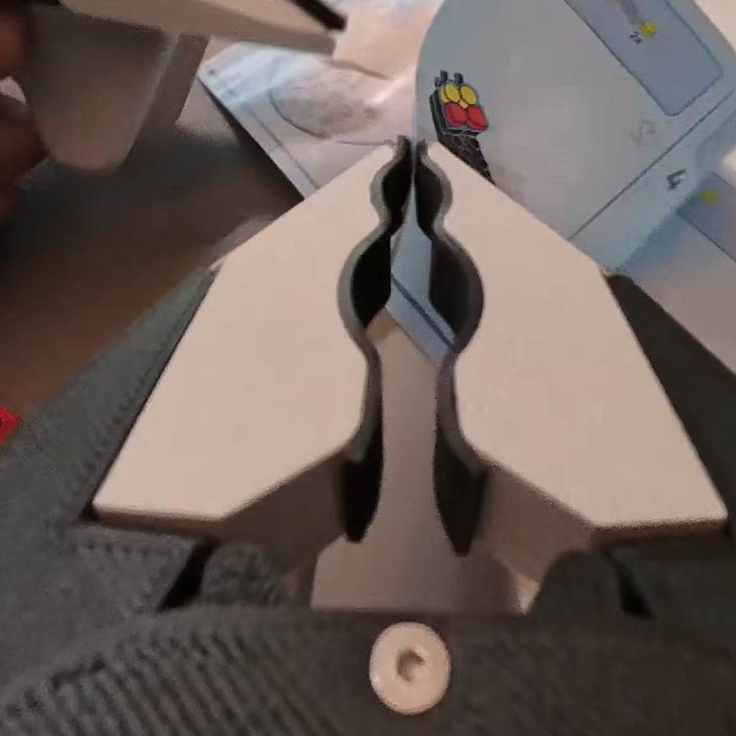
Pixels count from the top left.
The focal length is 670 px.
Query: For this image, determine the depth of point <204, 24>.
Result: Estimated at 14.7 cm.
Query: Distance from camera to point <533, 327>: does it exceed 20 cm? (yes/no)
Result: No.
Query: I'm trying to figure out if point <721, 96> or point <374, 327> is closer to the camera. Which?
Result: The closer one is point <721, 96>.
